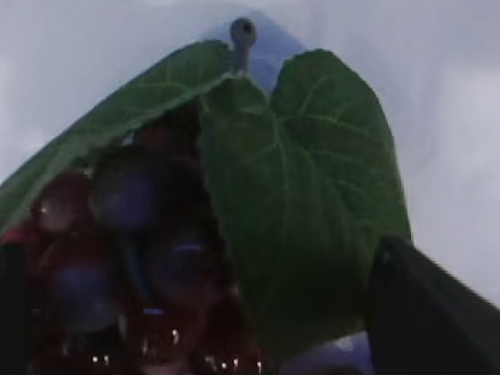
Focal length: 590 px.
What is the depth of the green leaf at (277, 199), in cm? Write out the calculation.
True size ~ 5.3 cm
Endpoints: (239, 78), (323, 340)
Apparent size = sqrt((323 - 239)**2 + (340 - 78)**2) = 275 px
Distance = focal length * true size / apparent size = 590 * 5.3 / 275 = 11.4 cm
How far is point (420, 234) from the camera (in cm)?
18.1
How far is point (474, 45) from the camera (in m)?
0.166
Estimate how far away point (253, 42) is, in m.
0.168
